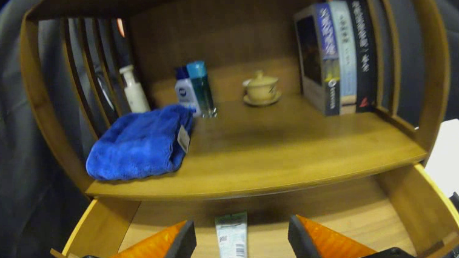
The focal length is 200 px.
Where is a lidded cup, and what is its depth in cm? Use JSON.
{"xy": [261, 88], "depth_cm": 42.8}
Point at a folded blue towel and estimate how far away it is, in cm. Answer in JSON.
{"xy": [140, 146], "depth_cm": 27.3}
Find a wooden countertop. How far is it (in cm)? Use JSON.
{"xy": [284, 153], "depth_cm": 27.9}
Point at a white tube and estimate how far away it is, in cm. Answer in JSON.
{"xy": [233, 248], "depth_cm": 24.7}
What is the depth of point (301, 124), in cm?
35.0
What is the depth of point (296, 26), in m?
0.384
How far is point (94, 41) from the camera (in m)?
0.291
